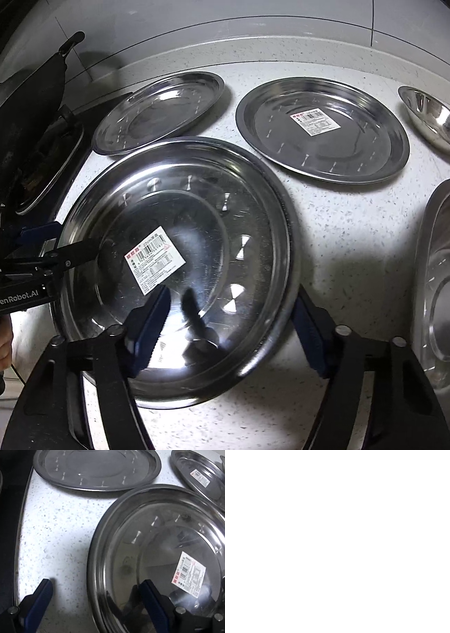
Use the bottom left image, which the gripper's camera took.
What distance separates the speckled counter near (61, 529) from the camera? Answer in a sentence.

The speckled counter near (61, 529) appears at a camera distance of 13.5 centimeters.

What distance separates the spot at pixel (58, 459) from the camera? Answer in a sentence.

The spot at pixel (58, 459) appears at a camera distance of 18.1 centimeters.

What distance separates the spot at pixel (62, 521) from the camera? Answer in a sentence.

The spot at pixel (62, 521) appears at a camera distance of 13.9 centimeters.

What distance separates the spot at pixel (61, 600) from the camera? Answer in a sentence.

The spot at pixel (61, 600) appears at a camera distance of 10.9 centimeters.

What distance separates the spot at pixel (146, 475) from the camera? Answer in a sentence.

The spot at pixel (146, 475) appears at a camera distance of 18.8 centimeters.

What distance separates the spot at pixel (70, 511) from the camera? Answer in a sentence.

The spot at pixel (70, 511) appears at a camera distance of 14.6 centimeters.

